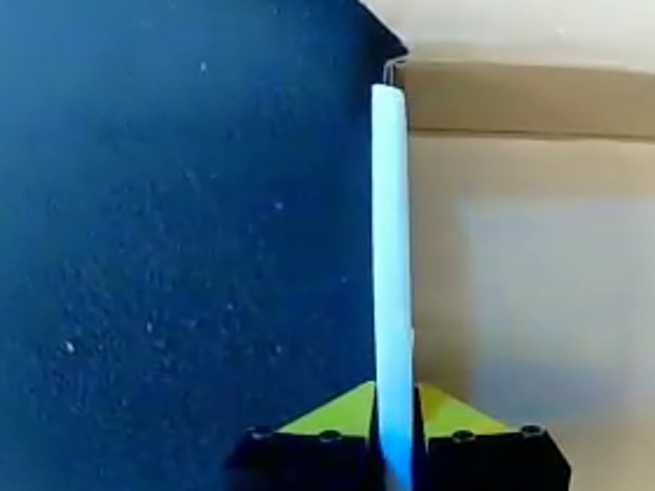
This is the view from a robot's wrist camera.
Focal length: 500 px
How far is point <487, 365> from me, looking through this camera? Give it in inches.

About 4.3 inches from the camera.

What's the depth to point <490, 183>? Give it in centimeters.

I'd say 10.8 centimeters.

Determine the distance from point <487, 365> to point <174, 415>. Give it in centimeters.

It comes to 7.9 centimeters.

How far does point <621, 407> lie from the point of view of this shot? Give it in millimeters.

Roughly 105 millimeters.

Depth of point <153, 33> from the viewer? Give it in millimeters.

Somewhere near 117 millimeters.

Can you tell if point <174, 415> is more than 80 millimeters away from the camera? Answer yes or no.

Yes

